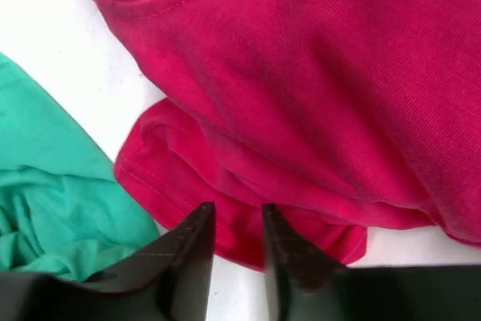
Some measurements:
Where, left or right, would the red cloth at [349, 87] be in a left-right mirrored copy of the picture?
Left.
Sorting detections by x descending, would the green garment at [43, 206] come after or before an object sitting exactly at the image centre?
After.
